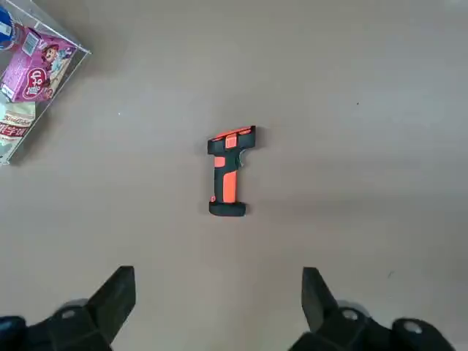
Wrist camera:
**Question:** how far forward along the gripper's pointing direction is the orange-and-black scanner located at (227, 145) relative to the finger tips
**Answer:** Approximately 40.4 cm.

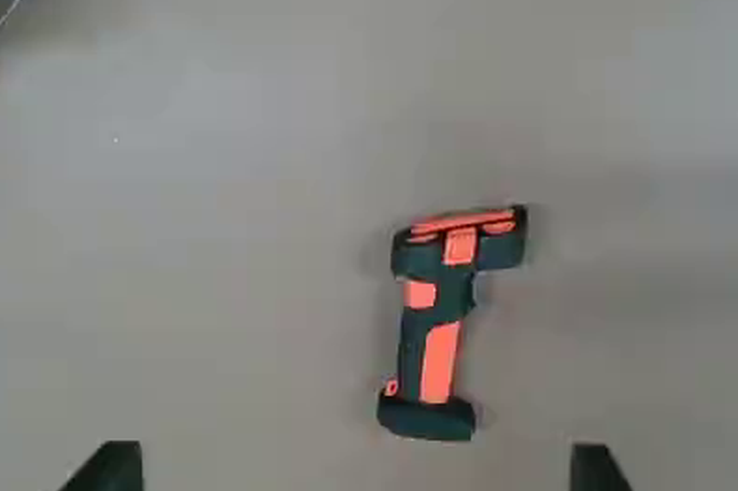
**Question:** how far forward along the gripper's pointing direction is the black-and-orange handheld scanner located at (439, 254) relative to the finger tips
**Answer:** Approximately 38.1 cm.

